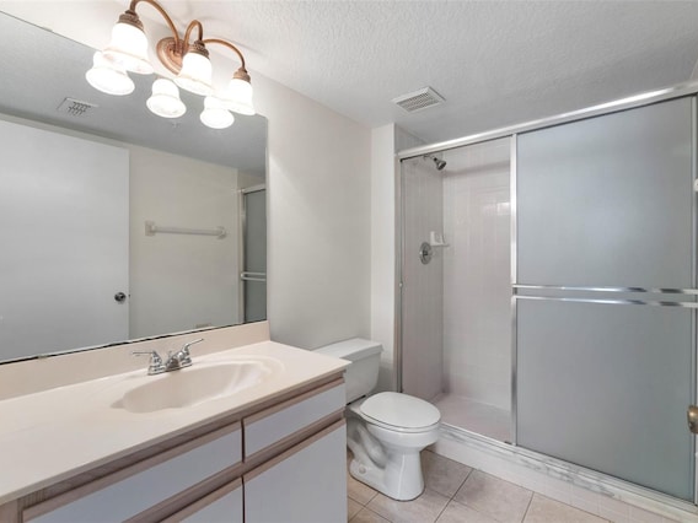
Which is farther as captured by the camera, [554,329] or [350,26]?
[554,329]

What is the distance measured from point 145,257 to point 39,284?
332mm

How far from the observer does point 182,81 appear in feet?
4.29

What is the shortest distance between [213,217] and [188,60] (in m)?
0.64

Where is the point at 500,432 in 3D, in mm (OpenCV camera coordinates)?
(983, 1110, 2142)

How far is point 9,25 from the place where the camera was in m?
1.05

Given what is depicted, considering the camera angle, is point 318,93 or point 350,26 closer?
point 350,26

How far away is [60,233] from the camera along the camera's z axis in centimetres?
115

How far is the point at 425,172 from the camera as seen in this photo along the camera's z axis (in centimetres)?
262

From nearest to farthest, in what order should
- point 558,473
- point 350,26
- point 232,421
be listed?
1. point 232,421
2. point 350,26
3. point 558,473

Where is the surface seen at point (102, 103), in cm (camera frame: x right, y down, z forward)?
(-91, -58, 122)

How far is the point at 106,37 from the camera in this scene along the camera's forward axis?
48.5 inches

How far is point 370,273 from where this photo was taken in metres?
2.43

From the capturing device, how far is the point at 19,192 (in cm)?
107

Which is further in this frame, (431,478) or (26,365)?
(431,478)

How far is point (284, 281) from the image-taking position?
1814 millimetres

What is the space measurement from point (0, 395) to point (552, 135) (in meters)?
2.48

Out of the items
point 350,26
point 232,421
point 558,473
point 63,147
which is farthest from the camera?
point 558,473

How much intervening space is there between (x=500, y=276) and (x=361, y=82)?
1752mm

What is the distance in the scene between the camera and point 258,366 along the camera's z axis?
1.34 m

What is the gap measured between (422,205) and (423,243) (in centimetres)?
30

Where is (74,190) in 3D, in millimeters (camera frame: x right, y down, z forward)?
(-974, -251, 1174)

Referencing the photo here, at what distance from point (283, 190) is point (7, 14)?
1.12 metres
